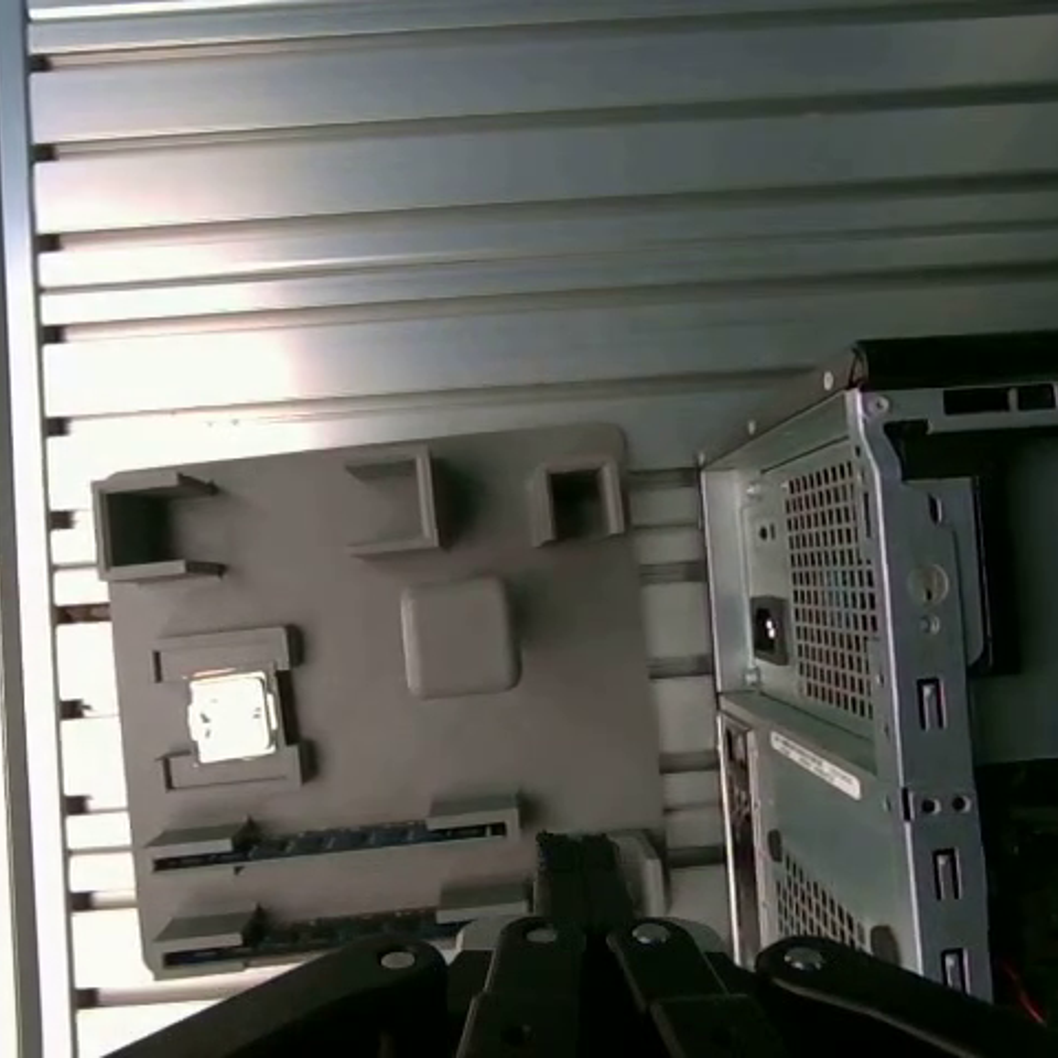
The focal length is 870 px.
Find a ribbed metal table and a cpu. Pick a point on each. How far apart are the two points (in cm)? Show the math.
Ribbed metal table: pixel (477, 199), depth: about 37.4 cm
Cpu: pixel (234, 715), depth: about 34.5 cm
Gap across the image: about 23.6 cm
Depth gap = 37.4 - 34.5 = 2.9 cm
Total distance = sqrt(gap across the image^2 + depth gap^2) = sqrt(23.6^2 + 2.9^2) = 23.8 cm
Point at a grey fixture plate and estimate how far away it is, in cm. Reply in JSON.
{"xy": [477, 752], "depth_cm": 35.8}
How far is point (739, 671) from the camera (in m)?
0.35
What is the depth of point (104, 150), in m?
0.37
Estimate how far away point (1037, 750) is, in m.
0.21
